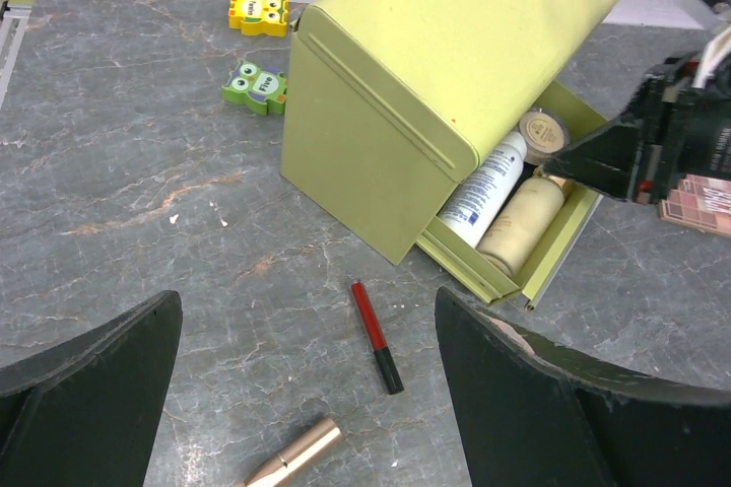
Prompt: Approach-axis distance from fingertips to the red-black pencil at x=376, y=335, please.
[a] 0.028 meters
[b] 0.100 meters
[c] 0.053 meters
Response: b

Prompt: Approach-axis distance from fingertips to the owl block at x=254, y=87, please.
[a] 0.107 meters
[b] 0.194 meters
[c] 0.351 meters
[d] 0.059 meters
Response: c

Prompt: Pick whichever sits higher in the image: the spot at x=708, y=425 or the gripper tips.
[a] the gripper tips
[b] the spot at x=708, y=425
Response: a

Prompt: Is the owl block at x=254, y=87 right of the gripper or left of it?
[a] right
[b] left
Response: b

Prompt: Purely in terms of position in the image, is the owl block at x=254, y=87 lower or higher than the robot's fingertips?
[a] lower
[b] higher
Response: b

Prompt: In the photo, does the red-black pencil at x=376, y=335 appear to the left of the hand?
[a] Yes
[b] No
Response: b

